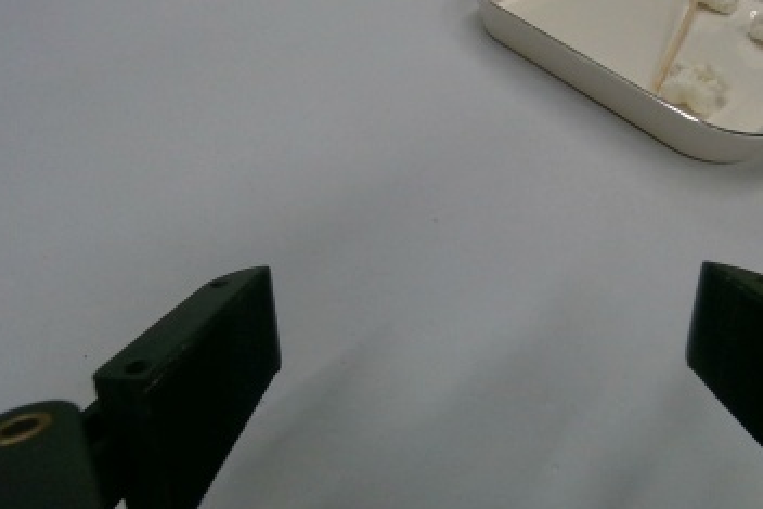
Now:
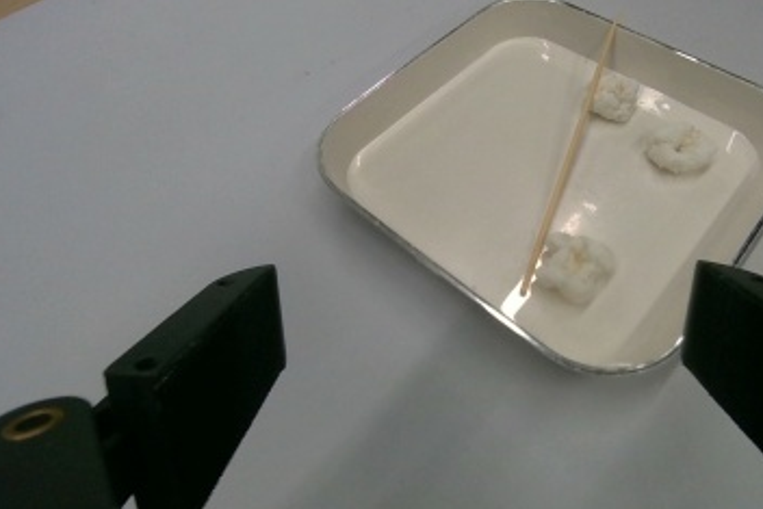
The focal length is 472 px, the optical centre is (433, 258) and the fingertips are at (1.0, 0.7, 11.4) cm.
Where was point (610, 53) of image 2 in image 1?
out of view
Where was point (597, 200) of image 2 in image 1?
[708, 57]
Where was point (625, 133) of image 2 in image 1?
[729, 21]
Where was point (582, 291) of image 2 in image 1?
[708, 96]
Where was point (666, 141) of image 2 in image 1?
out of view
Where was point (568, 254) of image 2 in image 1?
[693, 73]
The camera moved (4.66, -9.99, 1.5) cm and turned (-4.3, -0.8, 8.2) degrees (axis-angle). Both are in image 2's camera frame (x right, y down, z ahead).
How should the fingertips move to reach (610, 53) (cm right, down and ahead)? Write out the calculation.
In image 1: out of view, so can't triangulate
Depth ≈ 22.1 cm
Right of the camera = (x - centre x) · depth / focal length = (610 - 433) · 22.1 / 472 = 8.3 cm
Down from the camera = (y - centre y) · depth / focal length = (53 - 258) · 22.1 / 472 = -9.6 cm
From the fingertips = (right, down, depth) - fingertips = (8.3, -9.6, 22.1) - (1.0, 0.7, 11.4) = (7.3, -10.3, 10.7) cm
Would closing now pinch that exact spot? no
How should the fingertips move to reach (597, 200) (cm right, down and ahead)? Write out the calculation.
In image 1: (708, 57)
Lens distortion: small
Corrected for the turn = (708, 57) rotated by (4.3, 0.8, -8.2) degrees = (692, -28)
Parallax in y = -28 - 200 = -228 px
Pixels from centre = -28 - 258 = -286 px
Depth = (focal length · move down - pixels from centre · move ahead) / parallax = (472 · (-9.99) - (-286) · 1.5) / (-228) = (-4715.28 - (-429)) / (-228) = -4286.28 / (-228) = 18.8 cm
Right of the camera = (x - centre x) · depth / focal length = (597 - 433) · 18.8 / 472 = 6.5 cm
Down from the camera = (y - centre y) · depth / focal length = (200 - 258) · 18.8 / 472 = -2.3 cm
From the fingertips = (right, down, depth) - fingertips = (6.5, -2.3, 18.8) - (1.0, 0.7, 11.4) = (5.5, -3.0, 7.4) cm
Would closing now pinch that exact spot? no
